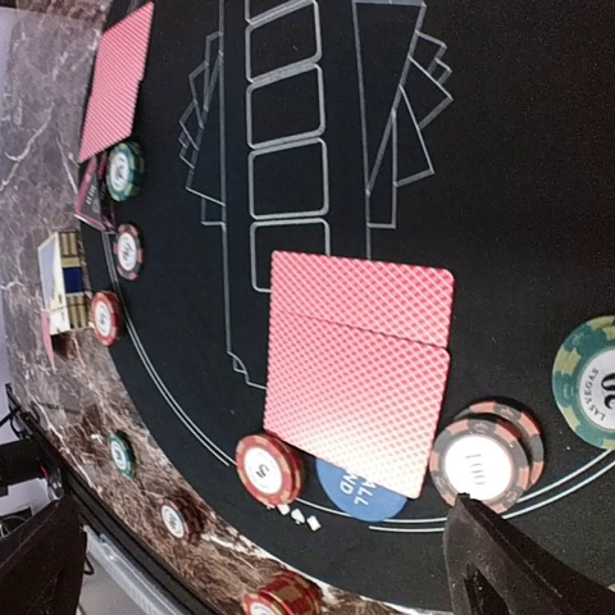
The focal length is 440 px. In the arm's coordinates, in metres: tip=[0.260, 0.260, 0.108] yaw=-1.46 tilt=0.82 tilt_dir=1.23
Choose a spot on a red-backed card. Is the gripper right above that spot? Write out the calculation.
Red-backed card: pixel (396, 300)
Going straight down, the gripper lands at: (428, 421)
Gap right in the image: about -0.016 m
Gap up in the image: about 0.045 m
Image right, in the arm's axes = (cos(yaw), sin(yaw)) = (cos(-1.46), sin(-1.46)) = (0.111, -0.994)
Image up, in the arm's axes = (-sin(yaw), cos(yaw)) = (0.994, 0.111)
Move = gap right * image right + gap up * image up = -0.016 * (0.111, -0.994) + 0.045 * (0.994, 0.111) = (0.043, 0.021) m
Goal = tip + move = (0.260, 0.260) + (0.043, 0.021) = (0.303, 0.281) m
Length of the move = sqrt(0.043^2 + 0.021^2) = 0.048 m
Lined up (within 0.02 m)? 0.048 >= 0.02, so no
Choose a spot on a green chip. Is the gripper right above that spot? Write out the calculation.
Green chip: pixel (126, 160)
Going straight down, the gripper lands at: (428, 421)
Gap right in the image: about -0.204 m
Gap up in the image: about 0.129 m
Image right, in the arm's axes = (cos(yaw), sin(yaw)) = (cos(-1.46), sin(-1.46)) = (0.111, -0.994)
Image up, in the arm's axes = (-sin(yaw), cos(yaw)) = (0.994, 0.111)
Move = gap right * image right + gap up * image up = -0.204 * (0.111, -0.994) + 0.129 * (0.994, 0.111) = (0.106, 0.217) m
Goal = tip + move = (0.260, 0.260) + (0.106, 0.217) = (0.366, 0.477) m
Length of the move = sqrt(0.106^2 + 0.217^2) = 0.242 m
Lined up (within 0.02 m)? 0.242 >= 0.02, so no
